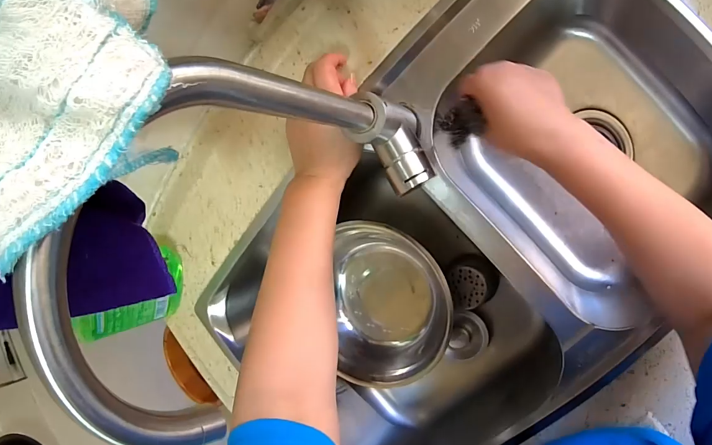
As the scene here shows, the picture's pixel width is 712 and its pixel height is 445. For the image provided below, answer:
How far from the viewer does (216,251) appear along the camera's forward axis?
0.485 meters

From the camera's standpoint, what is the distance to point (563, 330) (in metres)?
0.322

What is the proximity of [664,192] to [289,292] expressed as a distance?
29.5 cm

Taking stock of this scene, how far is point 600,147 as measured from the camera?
0.232m

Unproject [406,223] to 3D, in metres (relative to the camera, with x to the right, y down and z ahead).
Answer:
(0.073, 0.001, 0.552)

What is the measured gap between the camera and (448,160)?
0.437 m

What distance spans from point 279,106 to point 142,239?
0.118 meters

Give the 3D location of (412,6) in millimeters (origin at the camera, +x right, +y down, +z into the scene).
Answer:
(52, -220, 343)

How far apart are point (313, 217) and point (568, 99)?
345mm

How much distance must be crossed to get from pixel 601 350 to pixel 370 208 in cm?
36.3

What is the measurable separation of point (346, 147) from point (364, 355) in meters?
0.324

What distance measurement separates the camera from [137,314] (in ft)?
1.475

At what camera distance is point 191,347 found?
53.5cm

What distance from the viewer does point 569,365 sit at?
316mm

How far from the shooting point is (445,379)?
1.698ft

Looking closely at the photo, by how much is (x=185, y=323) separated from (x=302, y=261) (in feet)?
1.112

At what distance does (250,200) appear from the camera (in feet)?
1.473

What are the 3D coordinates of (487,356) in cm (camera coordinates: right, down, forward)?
(18.2, 19.1, 49.4)
